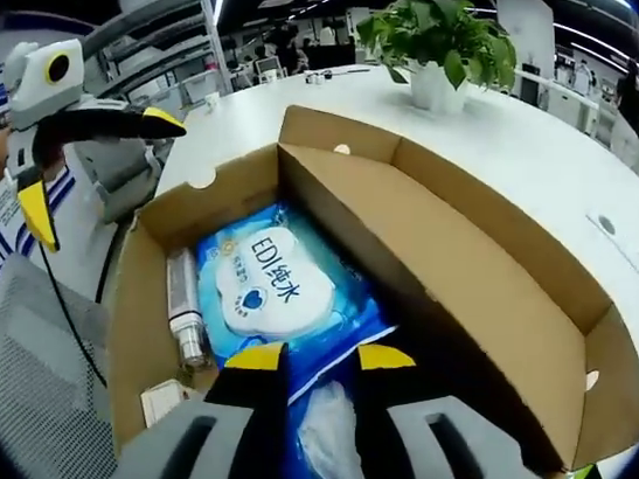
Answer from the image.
distance from camera to pixel [159, 167]: 54.6 in
pixel [312, 41]/pixel [349, 316] closer to camera: pixel [349, 316]
Euclidean distance pixel [349, 316] to pixel [449, 403]: 2.9 in
pixel [449, 403] distance from viewpoint: 2.1 in
farther one between pixel [220, 182] and pixel [442, 80]: pixel [442, 80]
depth at pixel [187, 412]: 2.1 in
Euclidean pixel [159, 167]–pixel [187, 412]: 70.5 in
